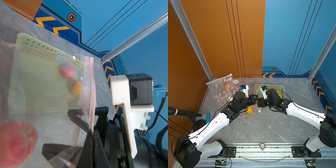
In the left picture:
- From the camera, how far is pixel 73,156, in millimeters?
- around 106 mm
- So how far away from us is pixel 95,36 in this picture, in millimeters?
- around 627 mm
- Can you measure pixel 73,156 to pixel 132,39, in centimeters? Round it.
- around 80 cm
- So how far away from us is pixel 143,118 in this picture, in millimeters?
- around 124 mm
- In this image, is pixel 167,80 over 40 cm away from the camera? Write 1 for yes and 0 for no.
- 1
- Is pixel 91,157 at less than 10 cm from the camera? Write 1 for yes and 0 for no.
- 1
